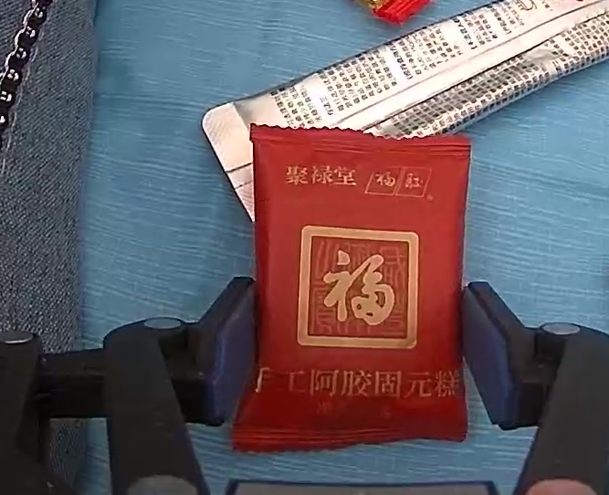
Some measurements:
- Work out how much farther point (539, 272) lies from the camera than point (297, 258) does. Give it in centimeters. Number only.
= 3.3
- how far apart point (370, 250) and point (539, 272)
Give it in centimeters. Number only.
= 6.0
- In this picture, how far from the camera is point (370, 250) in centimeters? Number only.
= 15.1
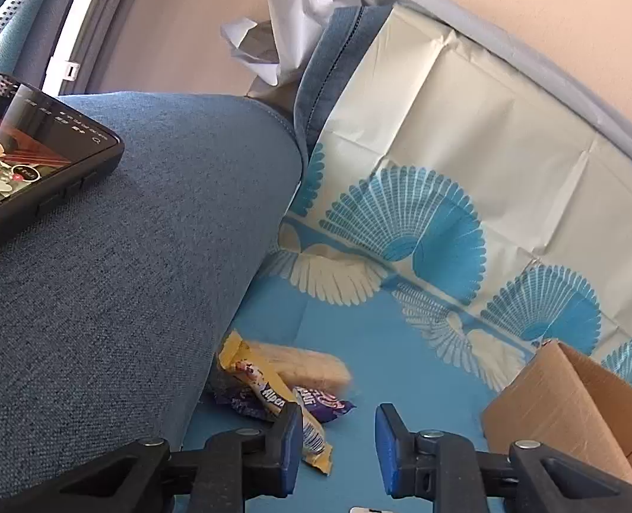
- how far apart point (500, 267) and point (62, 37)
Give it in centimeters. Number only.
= 76.9
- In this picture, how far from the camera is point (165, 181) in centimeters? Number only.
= 19.9
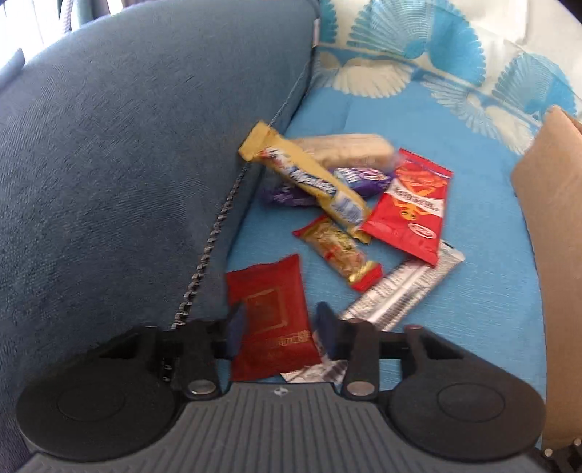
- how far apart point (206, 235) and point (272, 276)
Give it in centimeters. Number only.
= 4.8
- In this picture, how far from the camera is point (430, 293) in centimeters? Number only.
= 17.8
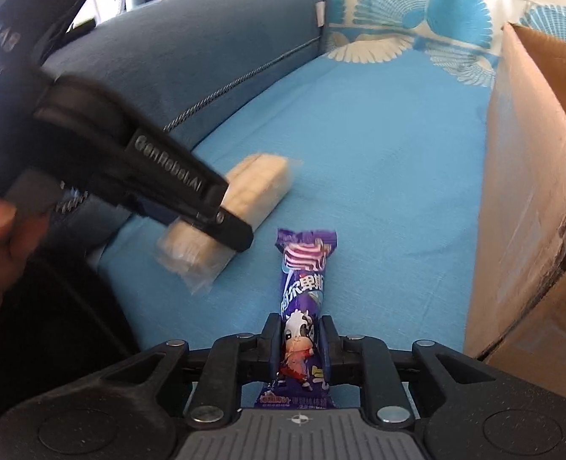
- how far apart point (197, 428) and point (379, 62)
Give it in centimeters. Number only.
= 55.5
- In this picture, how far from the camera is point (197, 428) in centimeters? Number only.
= 5.1
